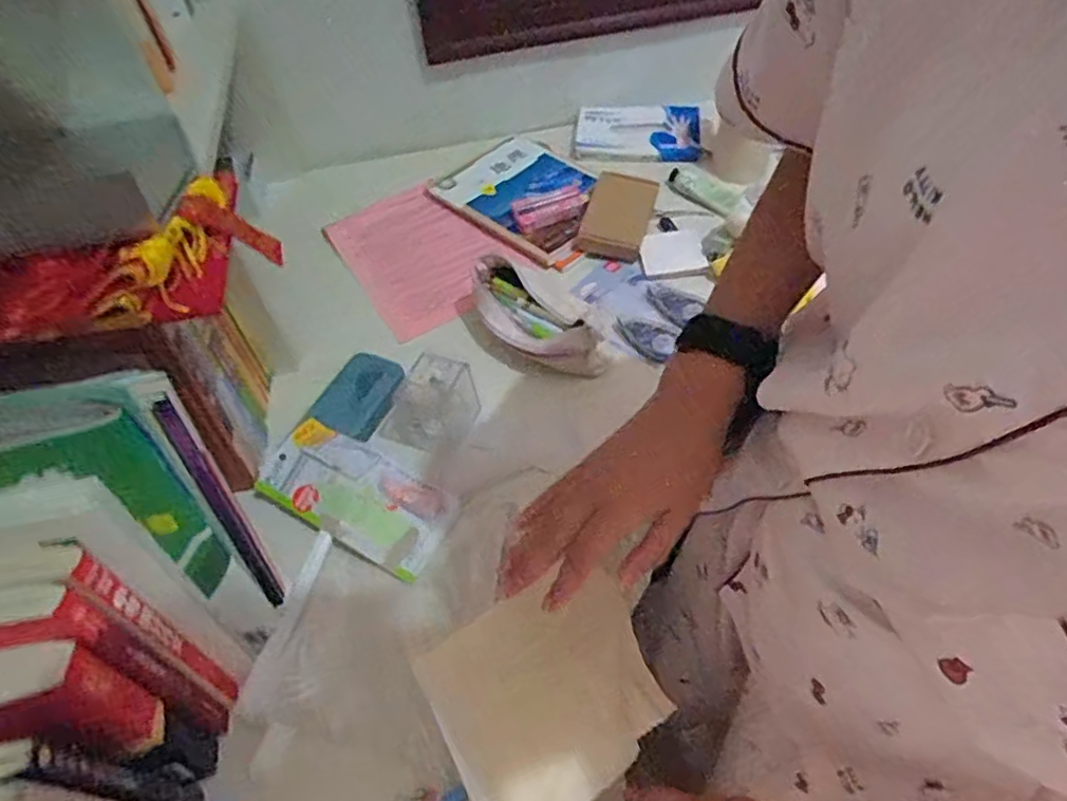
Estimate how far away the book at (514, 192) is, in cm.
96.1
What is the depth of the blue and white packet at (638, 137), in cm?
103.5
